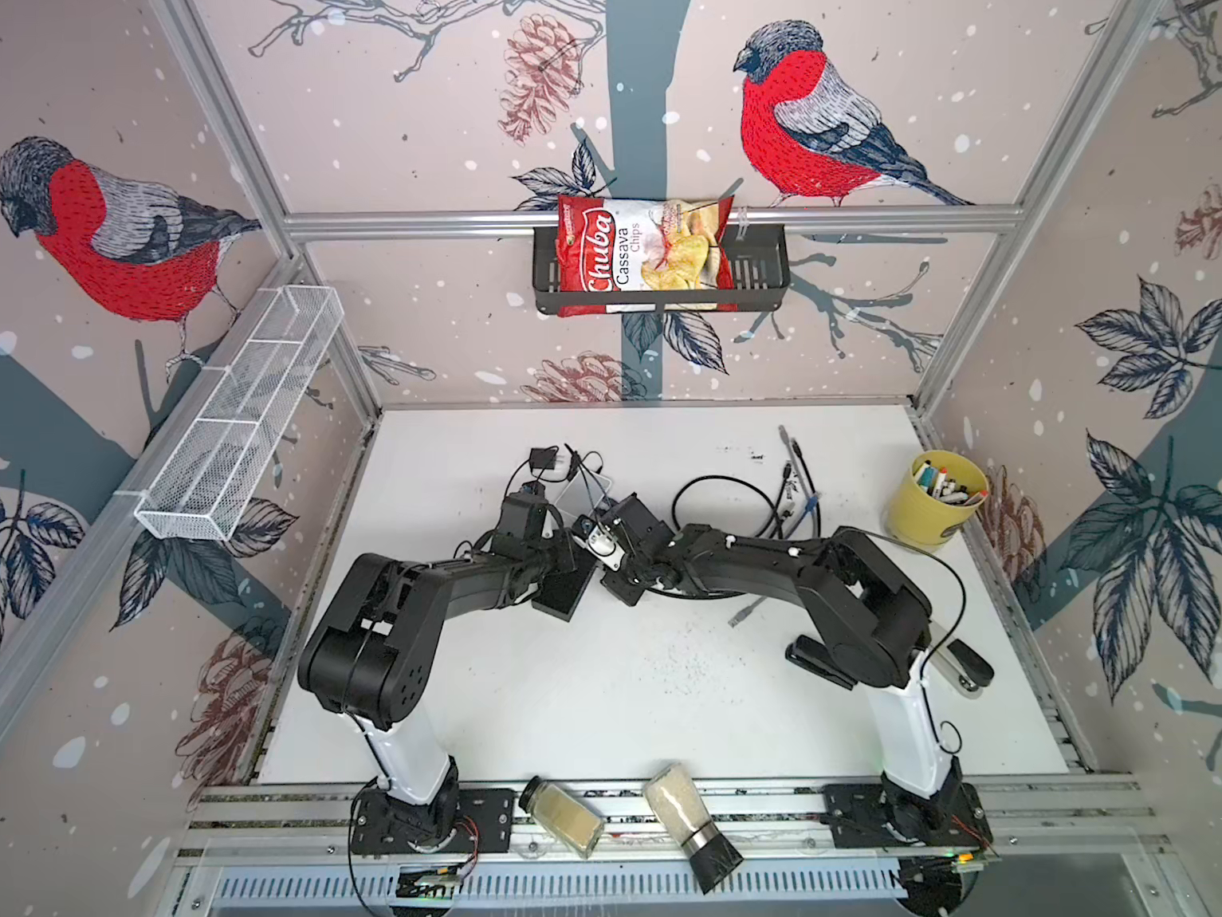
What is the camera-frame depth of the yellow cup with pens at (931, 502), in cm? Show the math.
Physical span ≈ 17.8 cm
Opposite edges: (897, 546), (965, 459)
Apparent span = √((965 − 897)² + (546 − 459)²) = 110 px
Focal length ≈ 580 px
Distance from the camera = focal length × physical span / apparent span = 580 × 17.8 / 110 = 93.9 cm
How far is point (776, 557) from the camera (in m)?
0.60
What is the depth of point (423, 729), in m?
0.59
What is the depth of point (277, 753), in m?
0.81
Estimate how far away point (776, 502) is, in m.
1.07
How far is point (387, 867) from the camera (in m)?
0.72
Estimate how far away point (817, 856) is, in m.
0.72
